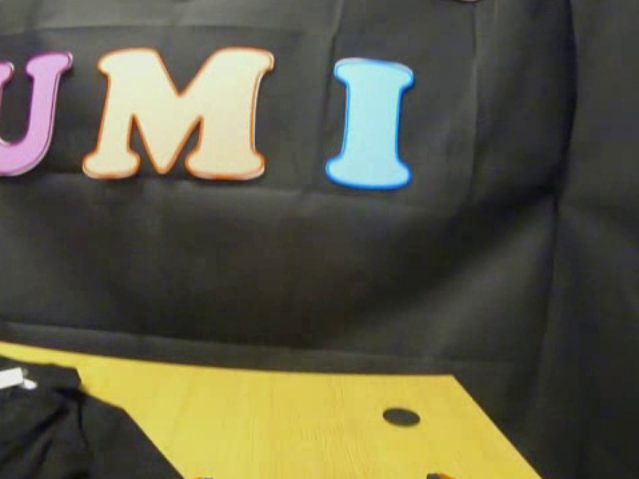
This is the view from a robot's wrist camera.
Input: I want to know how far the spot at x=148, y=160 is from the camera.
A) 21.9 in
B) 31.4 in
C) 15.2 in
D) 10.6 in
Output: B
Input: how far is the spot at x=67, y=456 from the spot at x=219, y=23 in real life
A) 34.8 in
B) 129.7 in
C) 83.6 in
D) 53.9 in
Output: A
Input: I want to know how far the spot at x=418, y=20 is from the camera.
A) 32.9 in
B) 93.1 in
C) 55.4 in
Output: A
Input: What is the distance between the camera and the spot at x=67, y=456?
A) 12.8 in
B) 25.0 in
Output: A
